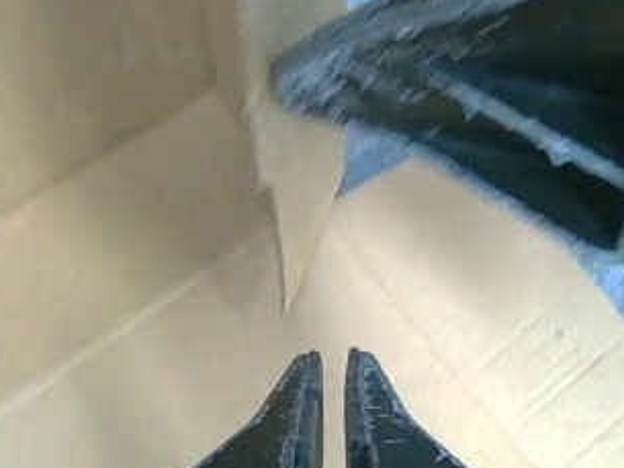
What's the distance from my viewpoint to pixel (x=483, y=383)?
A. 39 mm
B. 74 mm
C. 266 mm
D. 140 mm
C.
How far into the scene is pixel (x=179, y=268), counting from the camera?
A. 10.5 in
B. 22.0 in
A.
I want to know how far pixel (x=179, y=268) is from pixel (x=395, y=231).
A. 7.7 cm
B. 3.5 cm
A.
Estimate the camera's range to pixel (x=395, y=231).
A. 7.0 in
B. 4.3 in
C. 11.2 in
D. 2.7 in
C.
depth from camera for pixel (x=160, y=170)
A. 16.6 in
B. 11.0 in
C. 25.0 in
B.
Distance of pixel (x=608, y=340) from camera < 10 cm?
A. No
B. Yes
A.
